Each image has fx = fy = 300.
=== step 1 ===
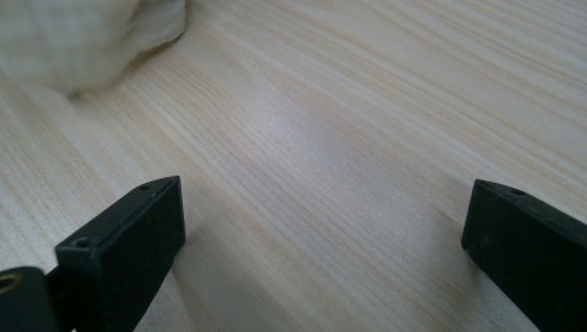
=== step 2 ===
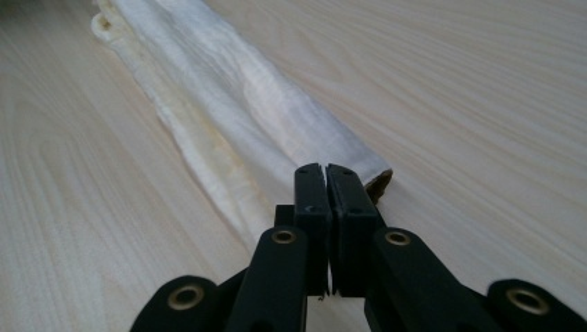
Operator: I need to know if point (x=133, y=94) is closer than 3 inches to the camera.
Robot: No.
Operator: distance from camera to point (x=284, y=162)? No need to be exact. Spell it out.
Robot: Five inches.
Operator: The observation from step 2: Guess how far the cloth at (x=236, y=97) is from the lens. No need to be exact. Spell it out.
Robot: Seven inches.
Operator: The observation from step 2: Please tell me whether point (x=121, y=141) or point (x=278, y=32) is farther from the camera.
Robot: Point (x=278, y=32).
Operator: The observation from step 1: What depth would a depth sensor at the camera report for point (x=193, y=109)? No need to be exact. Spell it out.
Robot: Five inches.
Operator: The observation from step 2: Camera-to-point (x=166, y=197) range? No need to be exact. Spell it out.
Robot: Six inches.
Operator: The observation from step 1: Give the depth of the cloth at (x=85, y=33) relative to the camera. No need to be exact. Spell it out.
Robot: Four inches.
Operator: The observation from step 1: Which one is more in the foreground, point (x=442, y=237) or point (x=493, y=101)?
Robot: Point (x=442, y=237).
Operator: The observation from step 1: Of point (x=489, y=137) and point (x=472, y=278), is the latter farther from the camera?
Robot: No.
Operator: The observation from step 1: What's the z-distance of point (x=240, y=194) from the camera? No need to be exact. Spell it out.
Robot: Four inches.
